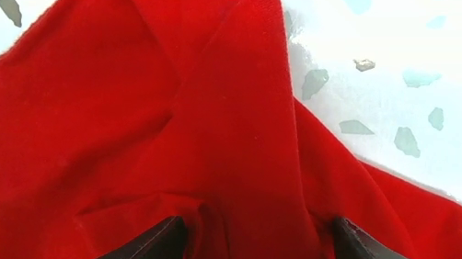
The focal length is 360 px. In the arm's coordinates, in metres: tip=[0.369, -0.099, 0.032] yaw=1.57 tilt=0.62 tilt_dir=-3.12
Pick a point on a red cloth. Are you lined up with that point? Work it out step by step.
Red cloth: pixel (141, 107)
Where the gripper would land if it went straight down: (257, 224)
Gap right in the picture ≈ -0.049 m
Gap up in the picture ≈ 0.046 m
Picture right, in the arm's axes = (cos(yaw), sin(yaw)) = (cos(1.57), sin(1.57)) = (0.001, 1.000)
Picture up, in the arm's axes = (-sin(yaw), cos(yaw)) = (-1.000, 0.001)
Move = gap right · picture right + gap up · picture up = -0.049 · (0.001, 1.000) + 0.046 · (-1.000, 0.001) = (-0.046, -0.049) m
New position = tip + move = (0.369, -0.099) + (-0.046, -0.049) = (0.323, -0.148) m
Length of the move = √((-0.046)² + (-0.049)²) = 0.067 m
Lined up (within 0.02 m)? 0.067 ≥ 0.02, so no
